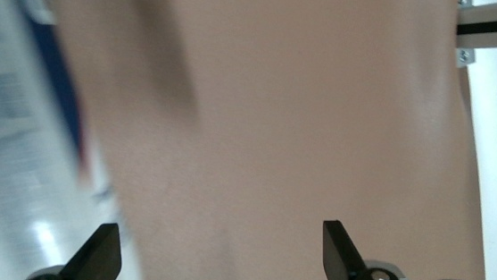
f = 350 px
Next target the can near <11, 108>: what gripper-frame move gets the fingertips there? Answer: Left: 0.095 metres, up: 0.057 metres, back: 0.002 metres.
